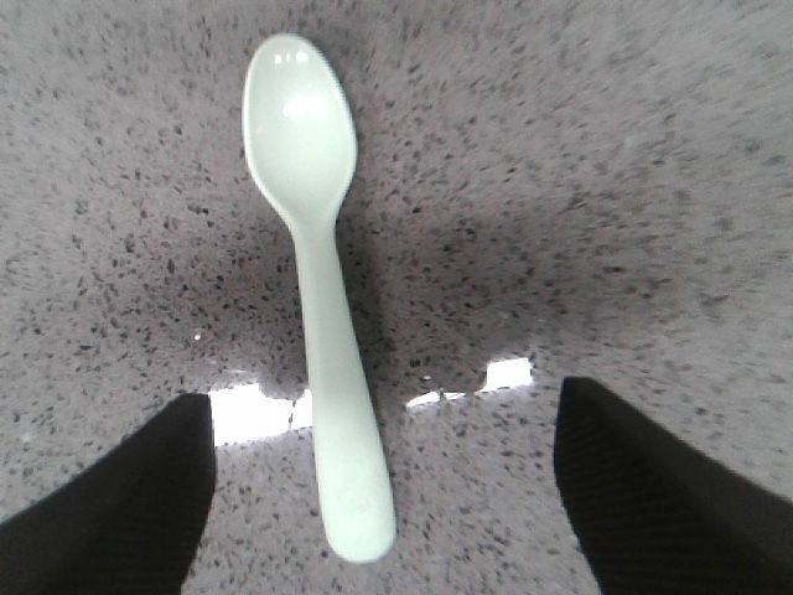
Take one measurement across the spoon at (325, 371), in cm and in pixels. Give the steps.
Real size ≈ 16.5 cm
Endpoints: (288, 34), (346, 560)
Apparent size = √((346 - 288)² + (560 - 34)²) = 529 px
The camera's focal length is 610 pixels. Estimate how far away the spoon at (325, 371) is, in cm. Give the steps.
Depth = focal length · real size / apparent size = 610 · 16.5 / 529 = 19.0 cm
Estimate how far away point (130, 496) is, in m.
0.083
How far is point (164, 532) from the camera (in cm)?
9.5
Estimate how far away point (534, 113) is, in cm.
19.9
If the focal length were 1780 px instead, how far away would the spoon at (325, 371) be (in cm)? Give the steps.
Depth = focal length · real size / apparent size = 1780 · 16.5 / 529 = 55.5 cm
